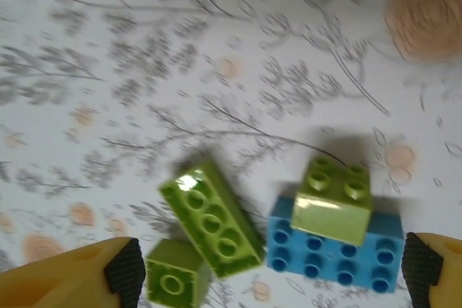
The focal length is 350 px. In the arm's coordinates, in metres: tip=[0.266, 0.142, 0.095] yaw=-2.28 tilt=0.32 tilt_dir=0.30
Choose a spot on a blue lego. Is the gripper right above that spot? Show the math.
Blue lego: at (370, 265)
Where the gripper would land: (316, 144)
Gap right in the image ≈ 0.029 m
Gap up in the image ≈ -0.052 m
Image right, in the arm's axes = (cos(yaw), sin(yaw)) = (cos(-2.28), sin(-2.28)) = (-0.651, -0.759)
Image up, in the arm's axes = (-sin(yaw), cos(yaw)) = (0.759, -0.651)
Move = gap right · image right + gap up · image up = 0.029 · (-0.651, -0.759) + (-0.052) · (0.759, -0.651) = (-0.058, 0.012) m
New position = tip + move = (0.266, 0.142) + (-0.058, 0.012) = (0.208, 0.154) m
Distance to move = √((-0.058)² + 0.012²) = 0.059 m
Lined up (within 0.02 m)? 0.059 ≥ 0.02, so no
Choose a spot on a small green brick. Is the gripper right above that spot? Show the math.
Small green brick: at (332, 208)
Where the gripper would land: (316, 144)
Gap right in the image ≈ 0.012 m
Gap up in the image ≈ -0.016 m
Image right, in the arm's axes = (cos(yaw), sin(yaw)) = (cos(-2.28), sin(-2.28)) = (-0.651, -0.759)
Image up, in the arm's axes = (-sin(yaw), cos(yaw)) = (0.759, -0.651)
Move = gap right · image right + gap up · image up = 0.012 · (-0.651, -0.759) + (-0.016) · (0.759, -0.651) = (-0.020, 0.001) m
New position = tip + move = (0.266, 0.142) + (-0.020, 0.001) = (0.246, 0.143) m
Distance to move = √((-0.020)² + 0.001²) = 0.02002 m
Lined up (within 0.02 m)? 0.02002 ≥ 0.02, so no
